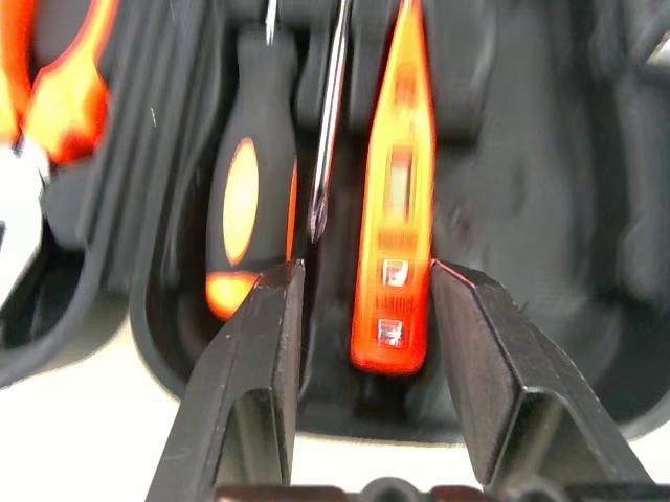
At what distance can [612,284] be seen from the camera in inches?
4.36

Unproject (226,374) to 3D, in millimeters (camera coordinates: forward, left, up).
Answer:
(63, 16, -19)

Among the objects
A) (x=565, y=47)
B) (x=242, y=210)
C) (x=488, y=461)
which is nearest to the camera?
(x=488, y=461)

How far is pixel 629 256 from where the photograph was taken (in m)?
0.107

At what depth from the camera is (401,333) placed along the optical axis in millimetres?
95

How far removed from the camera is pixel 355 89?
121 mm

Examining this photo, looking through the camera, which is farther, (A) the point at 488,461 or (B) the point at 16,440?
(B) the point at 16,440

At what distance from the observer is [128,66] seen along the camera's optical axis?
0.115m

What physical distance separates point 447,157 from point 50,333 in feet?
0.393

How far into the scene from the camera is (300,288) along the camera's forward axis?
100 mm

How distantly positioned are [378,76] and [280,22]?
36mm

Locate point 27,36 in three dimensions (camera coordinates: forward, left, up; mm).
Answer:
(128, 96, 68)

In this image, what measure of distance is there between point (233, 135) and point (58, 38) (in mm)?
71

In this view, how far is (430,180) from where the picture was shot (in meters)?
0.104

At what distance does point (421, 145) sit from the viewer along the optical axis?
105 millimetres

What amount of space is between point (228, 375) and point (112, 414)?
0.080 meters

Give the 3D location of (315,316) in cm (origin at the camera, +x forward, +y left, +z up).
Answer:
(10.7, 0.5, -1.6)

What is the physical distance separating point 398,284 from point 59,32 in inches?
5.16

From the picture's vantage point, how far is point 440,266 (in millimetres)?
98

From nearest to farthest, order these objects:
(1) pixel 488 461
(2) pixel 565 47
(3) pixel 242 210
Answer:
(1) pixel 488 461
(3) pixel 242 210
(2) pixel 565 47

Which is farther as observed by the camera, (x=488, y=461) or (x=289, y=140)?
(x=289, y=140)

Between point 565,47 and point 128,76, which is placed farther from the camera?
point 565,47

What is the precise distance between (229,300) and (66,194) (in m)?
0.055
